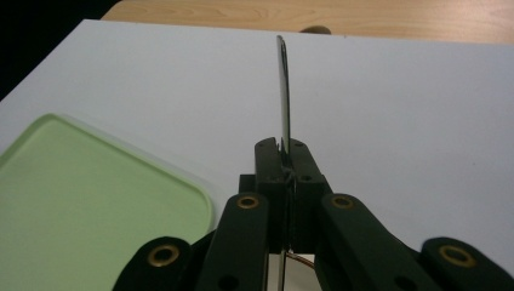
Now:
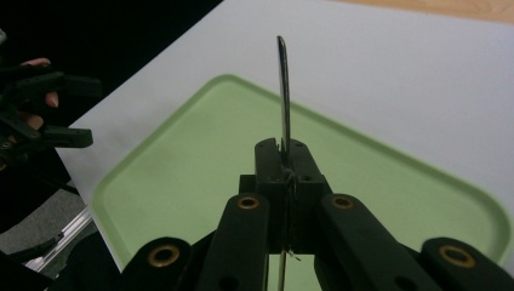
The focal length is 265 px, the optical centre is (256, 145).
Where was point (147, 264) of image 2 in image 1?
on the gripper
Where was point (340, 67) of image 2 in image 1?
[142, 89]
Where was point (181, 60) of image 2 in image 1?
[18, 103]
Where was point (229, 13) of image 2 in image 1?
[69, 48]
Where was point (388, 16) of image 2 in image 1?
[188, 33]
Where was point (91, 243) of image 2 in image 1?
out of view
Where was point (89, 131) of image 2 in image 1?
out of view
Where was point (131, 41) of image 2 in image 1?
out of view
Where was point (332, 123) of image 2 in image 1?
[119, 147]
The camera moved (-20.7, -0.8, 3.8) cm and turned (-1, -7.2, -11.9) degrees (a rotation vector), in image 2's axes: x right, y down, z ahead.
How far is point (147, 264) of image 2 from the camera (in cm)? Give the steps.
Match in image 1: it moves with the camera, so can't triangulate
Depth by eye ~ 5.3 cm
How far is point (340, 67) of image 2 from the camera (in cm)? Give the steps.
Match in image 1: (142, 89)
Lens distortion: small
Without the rotation = (142, 89) rotated by (1, 7.2, 11.9) degrees = (193, 68)
Disparity in x = 193 - 340 = -147 px
Pixels from centre = 193 - 256 = -63 px
Depth = (focal length * move right - pixels from centre * move ahead) / disparity = (265 * (-20.7) - (-63) * 3.8) / (-147) = (-5485.5 - (-239.4)) / (-147) = -5246.1 / (-147) = 35.7 cm
